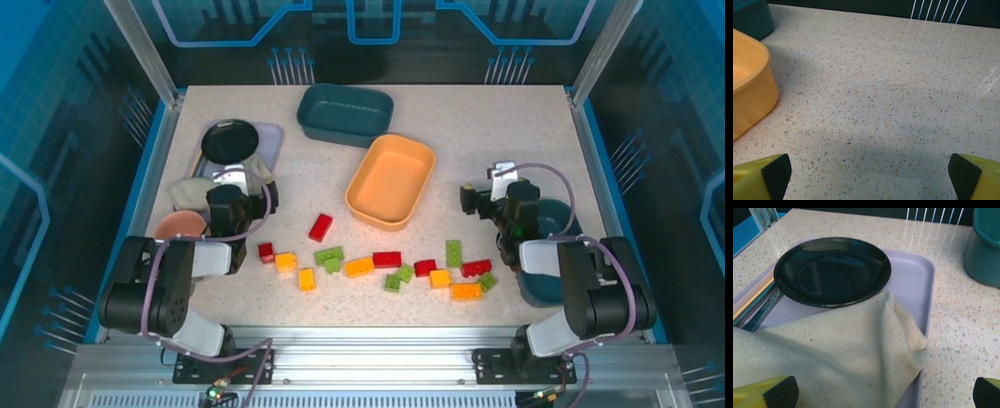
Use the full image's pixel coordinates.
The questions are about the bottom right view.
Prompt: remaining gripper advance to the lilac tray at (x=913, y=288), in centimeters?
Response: ~17.3 centimeters

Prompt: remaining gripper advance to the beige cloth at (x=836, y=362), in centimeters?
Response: ~5.2 centimeters

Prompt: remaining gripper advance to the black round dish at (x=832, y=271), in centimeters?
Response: ~18.6 centimeters

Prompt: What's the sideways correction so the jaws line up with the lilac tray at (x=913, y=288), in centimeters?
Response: 3.8 centimeters right

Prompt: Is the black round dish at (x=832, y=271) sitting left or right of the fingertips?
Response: Left

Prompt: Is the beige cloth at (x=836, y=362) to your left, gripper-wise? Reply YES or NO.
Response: YES

